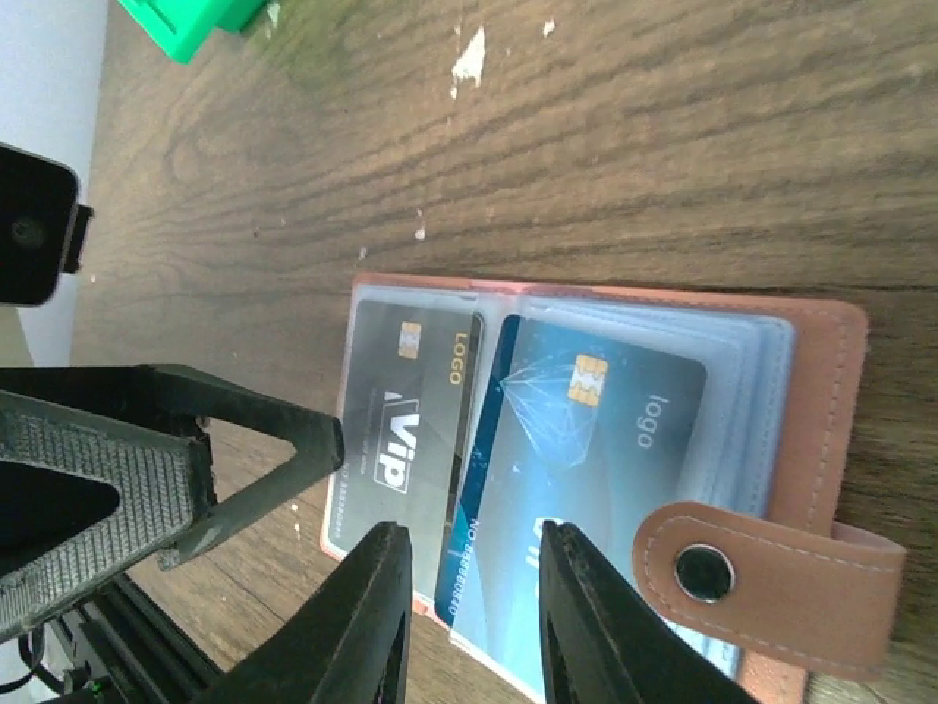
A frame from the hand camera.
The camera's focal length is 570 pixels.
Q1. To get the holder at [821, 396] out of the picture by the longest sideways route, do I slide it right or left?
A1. left

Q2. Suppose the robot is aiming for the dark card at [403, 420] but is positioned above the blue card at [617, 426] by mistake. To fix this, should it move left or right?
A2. left

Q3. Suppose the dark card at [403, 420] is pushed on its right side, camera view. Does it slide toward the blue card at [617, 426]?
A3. no

